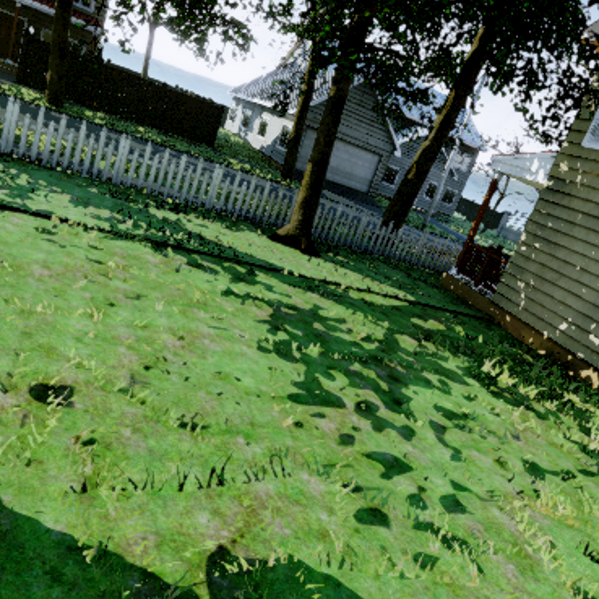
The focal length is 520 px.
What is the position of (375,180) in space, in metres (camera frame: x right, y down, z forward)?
(4.76, -7.12, 30.96)

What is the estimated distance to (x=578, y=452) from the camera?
19.9 feet

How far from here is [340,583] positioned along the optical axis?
3.13 meters

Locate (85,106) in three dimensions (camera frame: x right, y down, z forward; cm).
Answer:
(-964, -888, 2529)

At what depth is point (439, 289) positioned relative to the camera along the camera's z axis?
41.3ft

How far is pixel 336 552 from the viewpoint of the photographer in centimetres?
334

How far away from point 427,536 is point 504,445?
226 centimetres

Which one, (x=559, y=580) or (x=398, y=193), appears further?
(x=398, y=193)

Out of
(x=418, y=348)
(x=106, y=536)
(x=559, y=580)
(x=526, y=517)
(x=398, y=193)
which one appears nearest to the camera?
(x=106, y=536)

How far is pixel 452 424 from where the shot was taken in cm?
568

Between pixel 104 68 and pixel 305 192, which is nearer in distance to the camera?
pixel 305 192

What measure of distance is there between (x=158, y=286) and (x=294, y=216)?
17.3 ft

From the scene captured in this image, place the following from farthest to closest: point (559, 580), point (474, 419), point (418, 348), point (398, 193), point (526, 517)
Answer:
1. point (398, 193)
2. point (418, 348)
3. point (474, 419)
4. point (526, 517)
5. point (559, 580)

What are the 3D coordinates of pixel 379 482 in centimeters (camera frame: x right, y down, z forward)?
(68, 151, 422)

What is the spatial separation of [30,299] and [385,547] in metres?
4.05

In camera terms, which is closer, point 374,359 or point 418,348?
point 374,359

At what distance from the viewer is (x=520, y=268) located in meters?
10.9

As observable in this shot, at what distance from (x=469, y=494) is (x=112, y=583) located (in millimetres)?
3006

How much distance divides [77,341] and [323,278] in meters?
5.50

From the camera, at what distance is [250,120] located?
37.4 metres

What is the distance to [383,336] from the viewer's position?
25.6 ft

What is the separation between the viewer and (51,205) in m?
8.43

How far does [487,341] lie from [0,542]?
27.2ft
